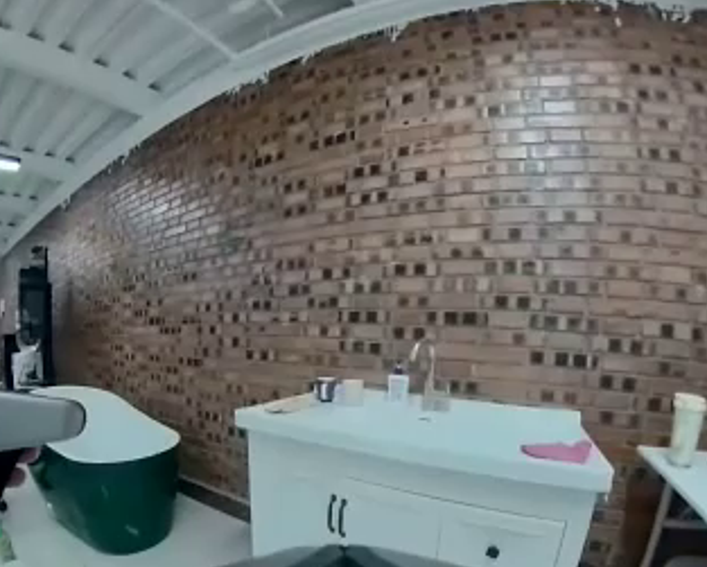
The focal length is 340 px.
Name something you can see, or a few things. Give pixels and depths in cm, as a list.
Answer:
- cabinet [391,509]: 73.6 cm

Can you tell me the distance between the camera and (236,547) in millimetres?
1260

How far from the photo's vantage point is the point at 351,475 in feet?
2.623

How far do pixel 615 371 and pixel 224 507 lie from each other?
1.995 metres

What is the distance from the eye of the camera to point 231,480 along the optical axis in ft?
5.146

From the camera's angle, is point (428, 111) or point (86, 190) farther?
point (86, 190)

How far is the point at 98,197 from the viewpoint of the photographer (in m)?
2.563

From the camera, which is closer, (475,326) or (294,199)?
(475,326)

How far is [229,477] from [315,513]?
3.328 feet

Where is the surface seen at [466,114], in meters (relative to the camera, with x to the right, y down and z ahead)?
(0.432, -0.677, 1.308)

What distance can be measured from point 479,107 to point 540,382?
105.8cm

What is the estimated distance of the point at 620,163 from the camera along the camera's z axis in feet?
3.429

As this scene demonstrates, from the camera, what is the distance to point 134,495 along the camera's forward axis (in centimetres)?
113.6

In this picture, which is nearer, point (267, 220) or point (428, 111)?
point (428, 111)

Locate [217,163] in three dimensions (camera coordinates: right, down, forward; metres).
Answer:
(-0.744, -0.693, 1.874)

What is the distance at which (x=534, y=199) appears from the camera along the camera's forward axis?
1157mm

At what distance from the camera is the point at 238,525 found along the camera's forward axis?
1.459 metres

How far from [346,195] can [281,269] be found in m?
0.442
